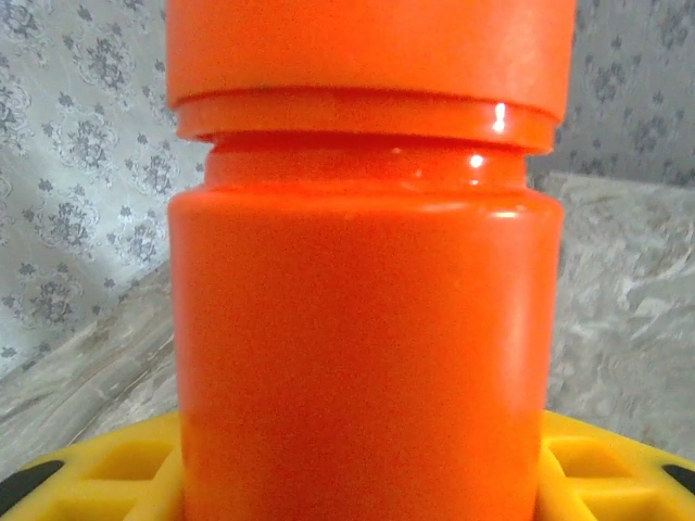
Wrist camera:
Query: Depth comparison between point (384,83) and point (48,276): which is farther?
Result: point (48,276)
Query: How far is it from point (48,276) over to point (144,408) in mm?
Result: 196 millimeters
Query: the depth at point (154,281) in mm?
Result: 515 millimeters
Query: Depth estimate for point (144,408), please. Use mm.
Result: 366 millimeters
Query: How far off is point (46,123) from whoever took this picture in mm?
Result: 415 millimeters
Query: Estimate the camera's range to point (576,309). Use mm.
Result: 381 millimeters
